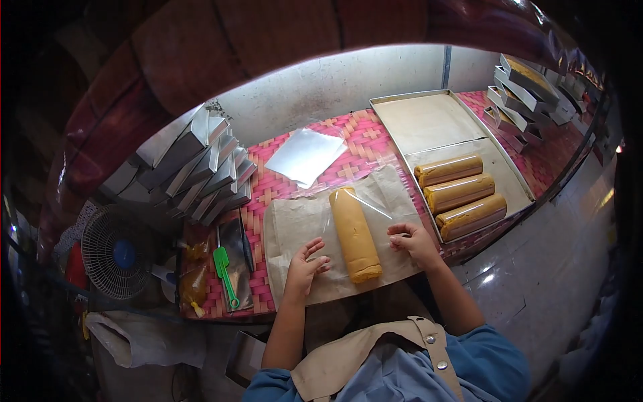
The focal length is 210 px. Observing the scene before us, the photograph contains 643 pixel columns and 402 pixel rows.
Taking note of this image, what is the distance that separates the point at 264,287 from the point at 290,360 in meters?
0.21

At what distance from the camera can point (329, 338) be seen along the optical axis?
0.45 meters

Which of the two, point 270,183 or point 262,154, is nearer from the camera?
point 270,183

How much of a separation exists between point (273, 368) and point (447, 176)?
1.977 ft

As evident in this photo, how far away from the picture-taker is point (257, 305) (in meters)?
0.46

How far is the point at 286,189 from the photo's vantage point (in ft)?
2.07

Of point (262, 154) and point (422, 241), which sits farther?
point (262, 154)

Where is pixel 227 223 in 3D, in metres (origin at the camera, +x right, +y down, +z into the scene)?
(-0.311, 0.084, 0.657)

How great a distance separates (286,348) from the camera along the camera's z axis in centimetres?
31.9

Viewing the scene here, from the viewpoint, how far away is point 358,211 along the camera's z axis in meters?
0.47

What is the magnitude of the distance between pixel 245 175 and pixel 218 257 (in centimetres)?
27.7

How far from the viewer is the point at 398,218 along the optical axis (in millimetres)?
486

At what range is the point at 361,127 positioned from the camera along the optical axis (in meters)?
0.70

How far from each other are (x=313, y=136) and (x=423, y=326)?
0.67m

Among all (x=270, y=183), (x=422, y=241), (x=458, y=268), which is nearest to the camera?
(x=422, y=241)

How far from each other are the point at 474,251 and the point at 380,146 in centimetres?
75.0

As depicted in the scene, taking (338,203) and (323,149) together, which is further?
(323,149)

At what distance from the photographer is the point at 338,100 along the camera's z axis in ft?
2.49

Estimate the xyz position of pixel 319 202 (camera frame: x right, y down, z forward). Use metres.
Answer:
(0.006, 0.009, 0.571)

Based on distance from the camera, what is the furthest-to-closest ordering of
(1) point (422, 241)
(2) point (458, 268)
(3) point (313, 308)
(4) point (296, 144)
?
(2) point (458, 268) > (4) point (296, 144) > (3) point (313, 308) > (1) point (422, 241)

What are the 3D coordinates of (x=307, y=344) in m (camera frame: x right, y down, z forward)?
(-0.026, 0.388, 0.447)

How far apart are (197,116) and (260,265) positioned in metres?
0.44

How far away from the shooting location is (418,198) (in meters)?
0.53
